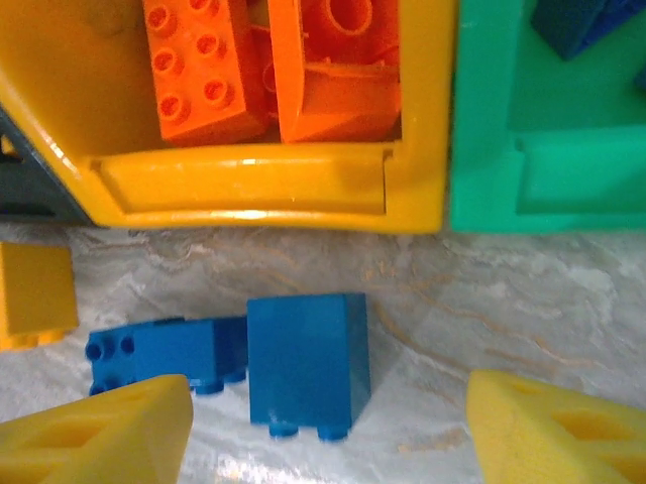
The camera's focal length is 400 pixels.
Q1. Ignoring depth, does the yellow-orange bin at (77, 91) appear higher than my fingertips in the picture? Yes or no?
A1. Yes.

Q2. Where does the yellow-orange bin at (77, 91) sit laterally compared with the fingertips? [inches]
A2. Just about 3.1 in left.

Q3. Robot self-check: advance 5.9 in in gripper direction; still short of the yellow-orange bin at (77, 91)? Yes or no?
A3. No

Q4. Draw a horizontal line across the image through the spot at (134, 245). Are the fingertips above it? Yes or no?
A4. No.

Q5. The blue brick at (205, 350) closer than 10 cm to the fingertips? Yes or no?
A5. Yes

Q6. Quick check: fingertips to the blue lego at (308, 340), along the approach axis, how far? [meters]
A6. 0.023 m.

